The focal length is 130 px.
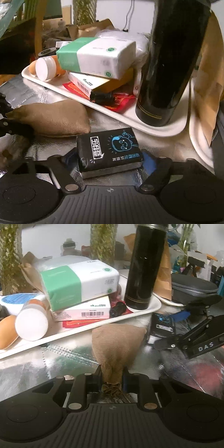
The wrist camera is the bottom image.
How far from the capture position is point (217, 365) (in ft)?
0.64

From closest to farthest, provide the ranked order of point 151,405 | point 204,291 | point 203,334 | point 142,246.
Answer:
point 151,405 < point 203,334 < point 142,246 < point 204,291

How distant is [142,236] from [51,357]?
26.8 centimetres

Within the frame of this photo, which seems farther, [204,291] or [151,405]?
[204,291]

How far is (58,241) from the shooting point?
0.57 m

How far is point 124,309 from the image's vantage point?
24.9 centimetres

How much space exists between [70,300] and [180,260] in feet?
1.63

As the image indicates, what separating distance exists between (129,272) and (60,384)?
25.5 cm

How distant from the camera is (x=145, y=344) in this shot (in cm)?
21.8

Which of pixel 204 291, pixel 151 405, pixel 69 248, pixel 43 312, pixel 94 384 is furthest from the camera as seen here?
pixel 69 248

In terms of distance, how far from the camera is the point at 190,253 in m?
0.42

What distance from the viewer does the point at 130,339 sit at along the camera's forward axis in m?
0.17

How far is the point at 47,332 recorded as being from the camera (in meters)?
0.20

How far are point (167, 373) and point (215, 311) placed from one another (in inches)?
5.04

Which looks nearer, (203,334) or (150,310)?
(203,334)

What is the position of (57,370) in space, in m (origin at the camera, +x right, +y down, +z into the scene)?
(-0.076, 0.047, 0.162)

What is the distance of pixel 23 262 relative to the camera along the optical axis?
0.22m

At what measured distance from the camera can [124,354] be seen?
155 mm

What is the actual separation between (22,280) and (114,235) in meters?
0.27

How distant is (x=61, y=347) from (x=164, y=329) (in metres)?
0.17

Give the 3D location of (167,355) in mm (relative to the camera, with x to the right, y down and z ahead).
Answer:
(97, 34, 204)

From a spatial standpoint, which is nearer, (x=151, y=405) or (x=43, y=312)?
(x=151, y=405)

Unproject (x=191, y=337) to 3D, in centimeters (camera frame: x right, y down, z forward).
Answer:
(10.8, 0.2, 15.0)
